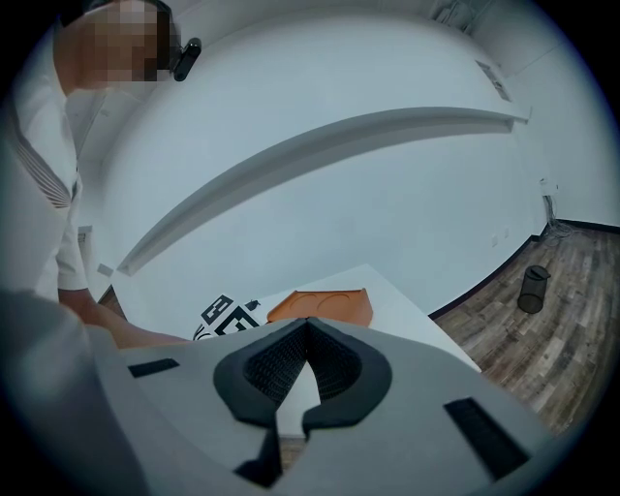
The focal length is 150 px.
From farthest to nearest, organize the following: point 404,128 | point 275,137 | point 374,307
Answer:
point 404,128, point 275,137, point 374,307

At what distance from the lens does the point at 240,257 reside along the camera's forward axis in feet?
3.032

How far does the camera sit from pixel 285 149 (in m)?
0.726

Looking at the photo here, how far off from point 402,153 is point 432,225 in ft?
1.661

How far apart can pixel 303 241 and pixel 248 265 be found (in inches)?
16.09

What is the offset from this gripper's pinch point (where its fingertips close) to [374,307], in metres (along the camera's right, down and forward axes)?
(0.184, 0.118, 0.261)

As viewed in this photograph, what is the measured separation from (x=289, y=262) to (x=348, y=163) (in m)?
0.701

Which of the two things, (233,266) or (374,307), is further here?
(233,266)

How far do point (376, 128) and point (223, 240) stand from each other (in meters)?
1.239

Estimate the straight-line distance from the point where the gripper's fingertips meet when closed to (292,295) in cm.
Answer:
36.9

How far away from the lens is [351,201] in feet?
2.700

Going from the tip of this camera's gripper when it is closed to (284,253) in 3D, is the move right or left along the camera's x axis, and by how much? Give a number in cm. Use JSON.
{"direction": "left", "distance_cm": 15.4}

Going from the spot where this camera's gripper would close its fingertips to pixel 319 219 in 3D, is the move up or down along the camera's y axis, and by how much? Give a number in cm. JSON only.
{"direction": "up", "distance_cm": 20.8}

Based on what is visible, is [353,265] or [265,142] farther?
[353,265]

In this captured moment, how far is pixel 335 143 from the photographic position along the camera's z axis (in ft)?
2.515

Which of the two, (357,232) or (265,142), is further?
(357,232)

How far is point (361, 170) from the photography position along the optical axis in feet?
2.586

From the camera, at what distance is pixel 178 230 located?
0.922 meters

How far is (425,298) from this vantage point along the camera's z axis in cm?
91.5

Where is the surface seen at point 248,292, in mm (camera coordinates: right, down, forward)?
(-436, 329, 967)

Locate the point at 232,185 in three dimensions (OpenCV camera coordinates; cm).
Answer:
(-49.7, -38.8, 84.3)

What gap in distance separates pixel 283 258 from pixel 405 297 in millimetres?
707

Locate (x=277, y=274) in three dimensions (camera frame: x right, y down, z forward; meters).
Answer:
(-0.212, 0.188, 0.929)

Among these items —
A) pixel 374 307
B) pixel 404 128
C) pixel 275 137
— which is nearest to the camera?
pixel 374 307

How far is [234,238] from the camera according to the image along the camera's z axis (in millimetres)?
905

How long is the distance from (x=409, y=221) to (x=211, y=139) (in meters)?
1.313

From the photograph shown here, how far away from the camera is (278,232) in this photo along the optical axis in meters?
0.881
